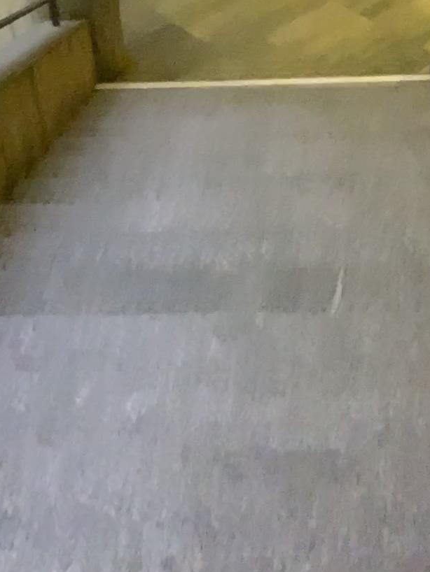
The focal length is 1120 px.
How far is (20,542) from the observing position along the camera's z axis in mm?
2134

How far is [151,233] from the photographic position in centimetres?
381

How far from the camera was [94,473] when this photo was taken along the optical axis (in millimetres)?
2340

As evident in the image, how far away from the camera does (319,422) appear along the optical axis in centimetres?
250

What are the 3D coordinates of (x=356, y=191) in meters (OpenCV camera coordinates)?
(0.53, -0.35, 4.16)

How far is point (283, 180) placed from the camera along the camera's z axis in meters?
4.32

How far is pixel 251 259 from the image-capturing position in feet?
11.6

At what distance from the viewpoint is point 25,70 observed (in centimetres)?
461

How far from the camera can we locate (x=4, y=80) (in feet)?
14.2

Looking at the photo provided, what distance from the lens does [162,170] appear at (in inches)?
178
